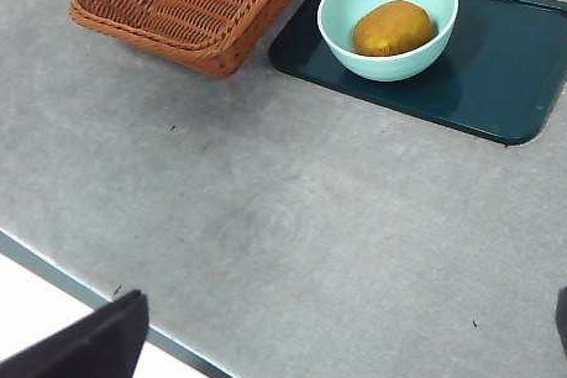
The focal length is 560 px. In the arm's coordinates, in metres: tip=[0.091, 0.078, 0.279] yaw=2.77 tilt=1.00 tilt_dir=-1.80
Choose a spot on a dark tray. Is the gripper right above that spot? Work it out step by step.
Dark tray: pixel (492, 87)
Going straight down, the gripper lands: below the image
Gap right in the image ≈ 0.068 m
Gap up in the image ≈ 0.292 m
Image right, in the arm's axes = (cos(yaw), sin(yaw)) = (cos(2.77), sin(2.77)) = (-0.932, 0.363)
Image up, in the arm's axes = (-sin(yaw), cos(yaw)) = (-0.363, -0.932)
Move = gap right × image right + gap up × image up = 0.068 × (-0.932, 0.363) + 0.292 × (-0.363, -0.932) = (-0.169, -0.247) m
Goal = tip + move = (0.091, 0.078) + (-0.169, -0.247) = (-0.078, -0.169) m
Distance to move = √((-0.169)² + (-0.247)²) = 0.299 m
Lined up (within 0.02 m)? 0.299 ≥ 0.02, so no
